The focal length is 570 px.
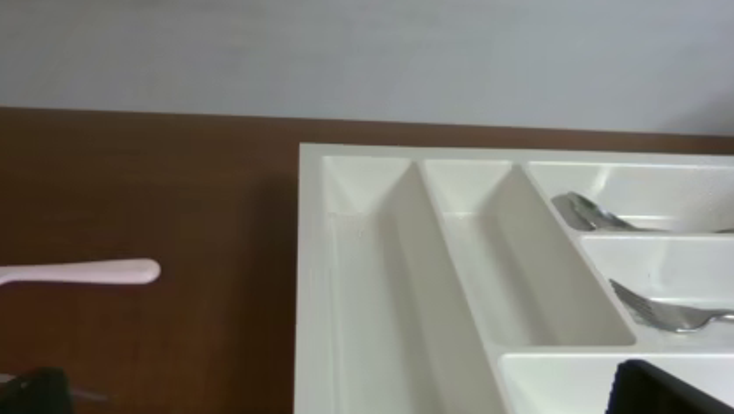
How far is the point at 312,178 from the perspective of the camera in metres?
0.403

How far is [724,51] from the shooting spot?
0.617 metres

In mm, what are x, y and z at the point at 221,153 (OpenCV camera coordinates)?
(-137, -50, 527)

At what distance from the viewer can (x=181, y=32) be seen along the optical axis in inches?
21.92

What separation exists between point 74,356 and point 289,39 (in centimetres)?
37.3

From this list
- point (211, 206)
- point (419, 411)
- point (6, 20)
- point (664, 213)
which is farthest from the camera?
point (6, 20)

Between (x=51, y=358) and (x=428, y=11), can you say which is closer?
(x=51, y=358)

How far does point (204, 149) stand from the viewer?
1.730 ft

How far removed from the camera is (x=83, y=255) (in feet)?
1.263

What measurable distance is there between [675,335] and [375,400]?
0.199 m

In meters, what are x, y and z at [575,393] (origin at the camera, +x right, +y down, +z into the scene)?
(0.104, 0.093, 0.290)

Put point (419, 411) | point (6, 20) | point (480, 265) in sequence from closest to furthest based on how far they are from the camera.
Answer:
point (419, 411) → point (480, 265) → point (6, 20)

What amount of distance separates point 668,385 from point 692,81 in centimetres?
65.3

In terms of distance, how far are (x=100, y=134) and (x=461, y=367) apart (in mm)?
419

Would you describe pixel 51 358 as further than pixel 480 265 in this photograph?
No

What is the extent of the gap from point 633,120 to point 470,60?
20.7 centimetres

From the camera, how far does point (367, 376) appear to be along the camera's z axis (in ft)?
1.054

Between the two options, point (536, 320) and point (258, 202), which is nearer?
point (536, 320)

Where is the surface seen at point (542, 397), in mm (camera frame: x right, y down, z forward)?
(87, 95, 289)

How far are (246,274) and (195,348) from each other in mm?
70

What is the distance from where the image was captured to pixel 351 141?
22.57 inches

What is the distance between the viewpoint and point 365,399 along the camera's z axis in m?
0.308

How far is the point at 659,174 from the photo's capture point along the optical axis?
0.469 m
